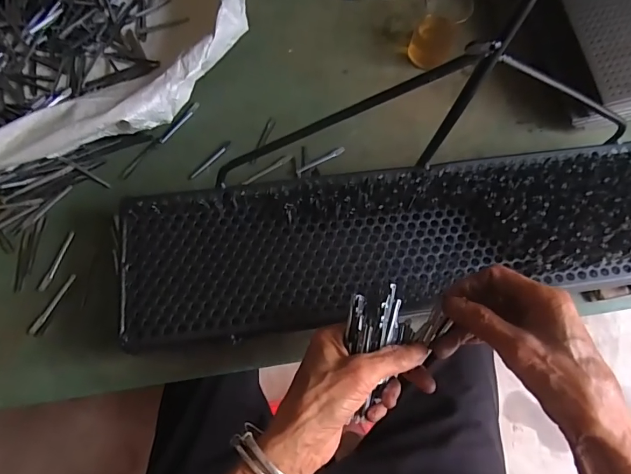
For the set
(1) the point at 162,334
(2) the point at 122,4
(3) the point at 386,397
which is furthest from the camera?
(2) the point at 122,4

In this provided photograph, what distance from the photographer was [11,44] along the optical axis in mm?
521

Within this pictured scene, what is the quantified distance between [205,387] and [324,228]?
0.24 metres

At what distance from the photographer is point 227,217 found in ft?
1.36

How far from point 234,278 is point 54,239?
224 millimetres

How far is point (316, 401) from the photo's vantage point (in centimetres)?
29.2

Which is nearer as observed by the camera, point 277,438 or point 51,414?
point 277,438

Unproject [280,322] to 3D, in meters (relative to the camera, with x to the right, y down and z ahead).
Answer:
(-0.032, 0.078, 0.384)

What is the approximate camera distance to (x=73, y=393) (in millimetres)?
429

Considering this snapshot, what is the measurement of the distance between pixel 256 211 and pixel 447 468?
1.110ft

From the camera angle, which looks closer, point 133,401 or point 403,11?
point 403,11

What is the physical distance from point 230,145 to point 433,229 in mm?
258

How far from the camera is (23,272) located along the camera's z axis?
1.470 feet

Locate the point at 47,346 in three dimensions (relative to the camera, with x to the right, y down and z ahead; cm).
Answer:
(-27.3, 11.1, 42.8)

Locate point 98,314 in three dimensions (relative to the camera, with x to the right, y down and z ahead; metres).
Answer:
(-0.226, 0.081, 0.440)

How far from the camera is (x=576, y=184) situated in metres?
0.41

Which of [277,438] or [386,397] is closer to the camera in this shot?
[277,438]

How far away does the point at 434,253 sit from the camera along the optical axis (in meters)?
0.41

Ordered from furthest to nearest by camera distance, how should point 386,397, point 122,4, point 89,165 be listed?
point 122,4 → point 89,165 → point 386,397

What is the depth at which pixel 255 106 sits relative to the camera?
525mm

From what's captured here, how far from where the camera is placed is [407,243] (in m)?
0.41

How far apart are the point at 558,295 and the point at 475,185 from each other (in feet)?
0.50

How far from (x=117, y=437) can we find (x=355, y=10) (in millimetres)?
973
